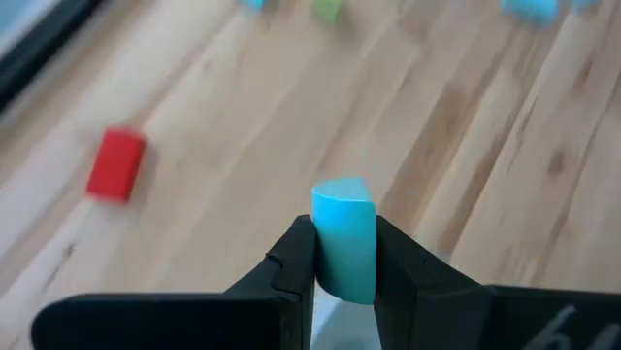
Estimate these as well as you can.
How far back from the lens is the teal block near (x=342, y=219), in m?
0.087 m.
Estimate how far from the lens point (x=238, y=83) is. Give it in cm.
29.0 cm.
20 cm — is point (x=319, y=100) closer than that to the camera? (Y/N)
N.
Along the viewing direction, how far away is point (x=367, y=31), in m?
0.321 m.
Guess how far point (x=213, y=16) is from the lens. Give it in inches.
11.6 in.
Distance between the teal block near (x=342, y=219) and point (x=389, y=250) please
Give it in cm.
1.5 cm.
